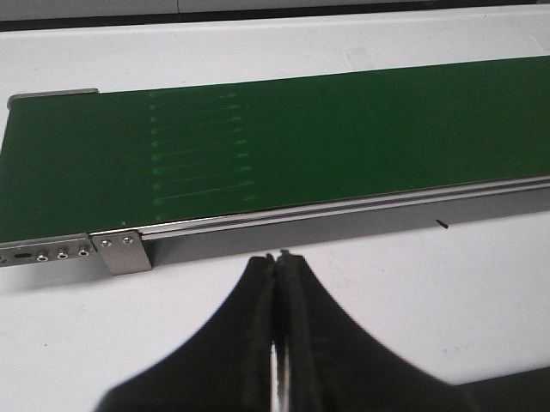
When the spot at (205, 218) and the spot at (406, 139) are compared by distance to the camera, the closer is the spot at (205, 218).
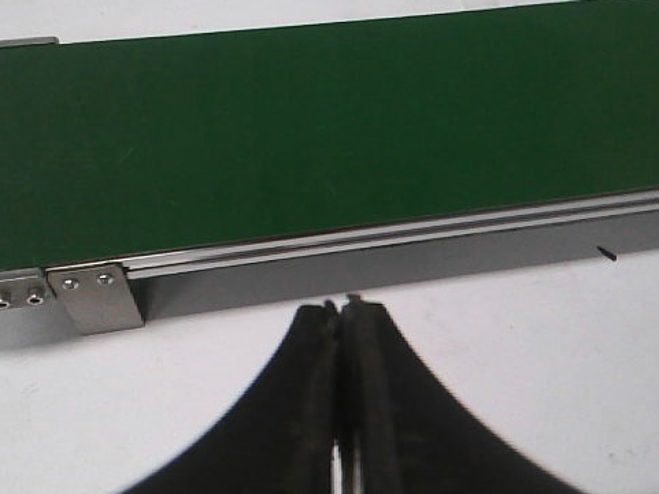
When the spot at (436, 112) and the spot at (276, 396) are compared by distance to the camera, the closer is the spot at (276, 396).
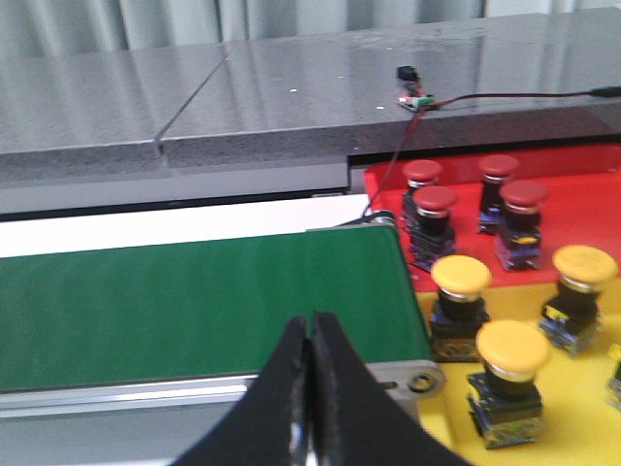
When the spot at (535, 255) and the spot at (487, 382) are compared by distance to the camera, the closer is the spot at (487, 382).
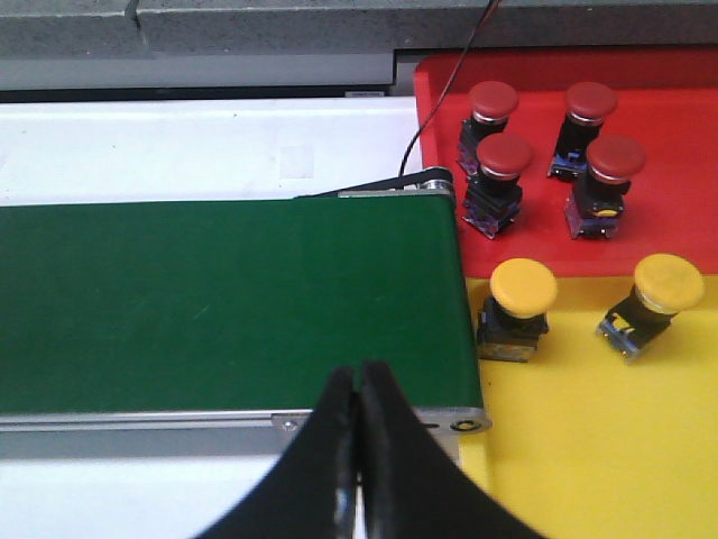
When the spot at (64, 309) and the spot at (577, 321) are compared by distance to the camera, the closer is the spot at (64, 309).
